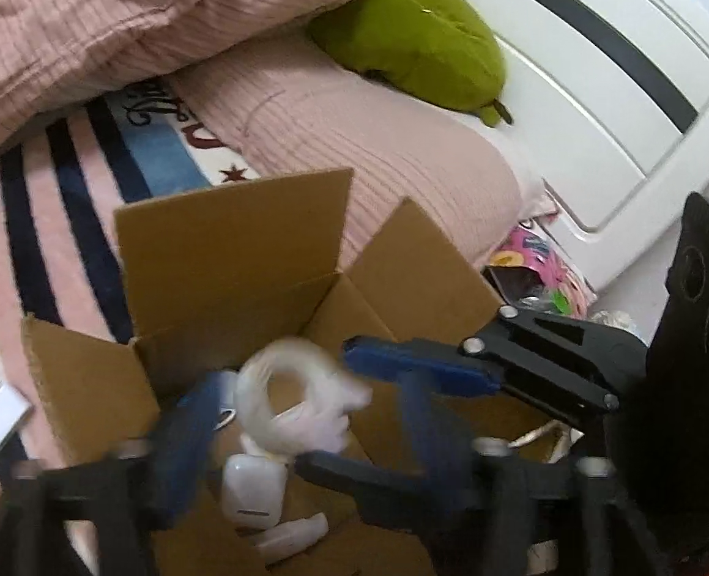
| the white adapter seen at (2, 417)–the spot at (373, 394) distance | 267 mm |
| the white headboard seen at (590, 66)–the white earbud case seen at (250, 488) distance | 725 mm |
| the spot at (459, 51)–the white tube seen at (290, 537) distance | 597 mm |
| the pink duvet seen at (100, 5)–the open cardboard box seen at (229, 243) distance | 334 mm |
